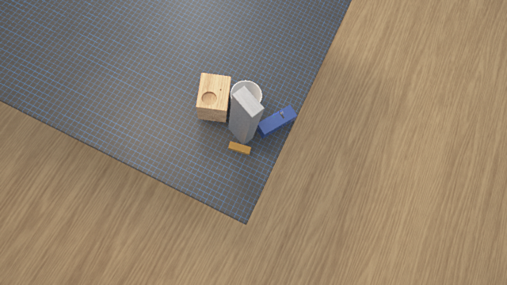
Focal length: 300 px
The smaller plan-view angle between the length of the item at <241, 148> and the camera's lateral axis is 15 degrees.
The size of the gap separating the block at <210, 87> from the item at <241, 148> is 5.2 cm.
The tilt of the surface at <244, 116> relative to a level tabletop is 90 degrees.
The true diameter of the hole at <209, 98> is 3.4 cm.
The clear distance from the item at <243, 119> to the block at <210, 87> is 1.5 cm.
